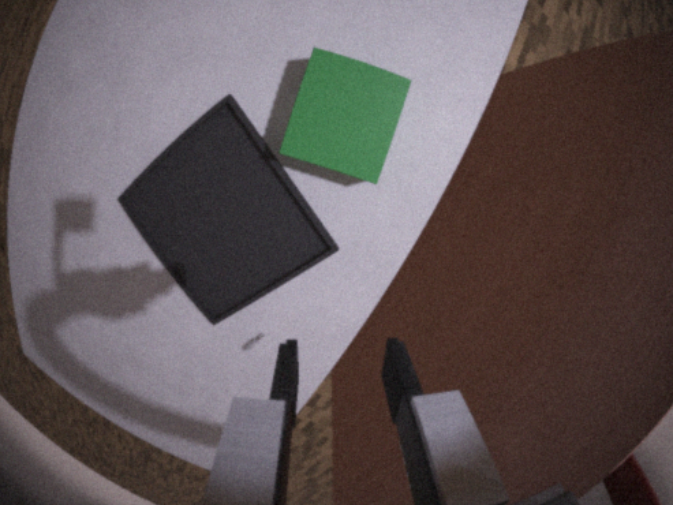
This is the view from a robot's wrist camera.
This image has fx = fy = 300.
- Please identify which of the box at (344,115) and the plug at (253,343) is nearest the camera. Answer in a sentence.
- That's the box.
- Let me know the depth of the surface at (473,244). Answer in m. Tell me briefly.
- 0.69 meters.
- is the tray at (225,214) further away than 0.1 meters from cam
True or false?
- true
- The tray at (225,214) to the surface at (473,236), how far? Answer in m. Tell me briefly.
- Somewhere around 0.61 meters.
- Looking at this photo, what's the depth of the surface at (346,221)? Answer in m. Tell me briefly.
- Roughly 0.35 meters from the viewpoint.
